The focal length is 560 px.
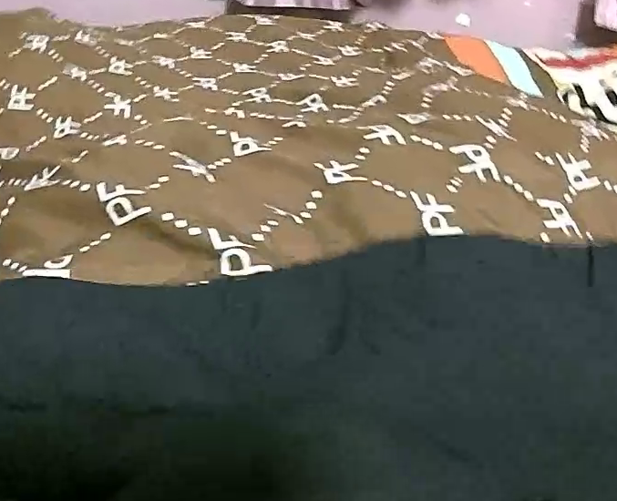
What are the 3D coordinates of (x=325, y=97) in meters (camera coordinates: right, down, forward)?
(0.020, -0.169, 0.597)

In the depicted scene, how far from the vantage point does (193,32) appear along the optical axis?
30.05 inches

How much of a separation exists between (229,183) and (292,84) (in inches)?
12.84

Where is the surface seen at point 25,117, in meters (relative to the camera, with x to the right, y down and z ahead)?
(-0.276, -0.143, 0.493)

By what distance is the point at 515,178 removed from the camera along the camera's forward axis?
15.43 inches

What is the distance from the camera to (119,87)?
56.3 cm

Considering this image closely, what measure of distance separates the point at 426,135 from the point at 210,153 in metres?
0.165

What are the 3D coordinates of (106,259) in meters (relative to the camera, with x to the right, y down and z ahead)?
(-0.107, 0.003, 0.283)

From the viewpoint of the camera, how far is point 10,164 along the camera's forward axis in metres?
0.367

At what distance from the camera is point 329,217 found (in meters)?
0.347

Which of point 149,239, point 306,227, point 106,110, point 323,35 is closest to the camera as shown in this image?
point 149,239

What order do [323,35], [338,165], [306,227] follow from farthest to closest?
[323,35], [338,165], [306,227]

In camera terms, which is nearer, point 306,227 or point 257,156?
point 306,227

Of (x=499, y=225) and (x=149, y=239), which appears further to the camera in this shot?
(x=499, y=225)

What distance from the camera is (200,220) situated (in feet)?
0.992

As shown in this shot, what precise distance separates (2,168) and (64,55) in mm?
260

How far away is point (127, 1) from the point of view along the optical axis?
0.864 metres

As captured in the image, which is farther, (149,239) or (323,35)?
(323,35)

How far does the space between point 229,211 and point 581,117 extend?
0.360m

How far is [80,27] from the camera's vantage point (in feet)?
2.142

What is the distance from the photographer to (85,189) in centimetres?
30.9

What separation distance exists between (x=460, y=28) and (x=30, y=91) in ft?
2.720

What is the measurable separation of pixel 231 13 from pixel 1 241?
0.748 m
